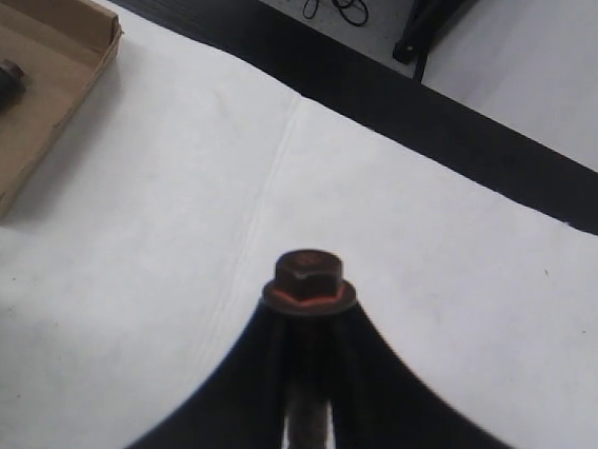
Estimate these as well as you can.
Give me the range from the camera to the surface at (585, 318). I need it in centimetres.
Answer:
44.5 centimetres
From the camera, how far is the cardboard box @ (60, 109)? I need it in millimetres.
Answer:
350 millimetres
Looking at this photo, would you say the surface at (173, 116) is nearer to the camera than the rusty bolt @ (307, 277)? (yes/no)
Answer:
no
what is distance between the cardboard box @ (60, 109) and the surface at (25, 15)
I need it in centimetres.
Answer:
7.6 centimetres
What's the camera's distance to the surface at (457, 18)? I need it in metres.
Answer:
1.405 metres
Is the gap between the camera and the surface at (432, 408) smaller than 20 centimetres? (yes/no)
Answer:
yes
